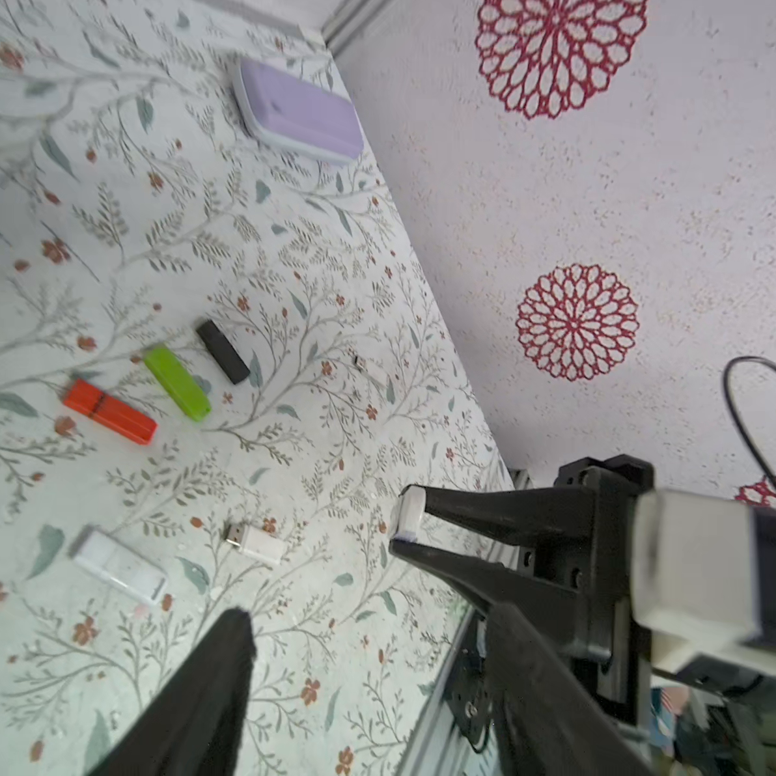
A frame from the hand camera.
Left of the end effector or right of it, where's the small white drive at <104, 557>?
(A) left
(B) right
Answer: A
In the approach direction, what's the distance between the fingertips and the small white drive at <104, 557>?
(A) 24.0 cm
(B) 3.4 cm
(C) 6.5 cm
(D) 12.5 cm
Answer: D
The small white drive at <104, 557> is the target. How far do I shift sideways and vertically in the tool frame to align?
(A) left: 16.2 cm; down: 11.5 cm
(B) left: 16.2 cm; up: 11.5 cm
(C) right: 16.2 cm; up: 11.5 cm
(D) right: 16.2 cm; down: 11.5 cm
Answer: A
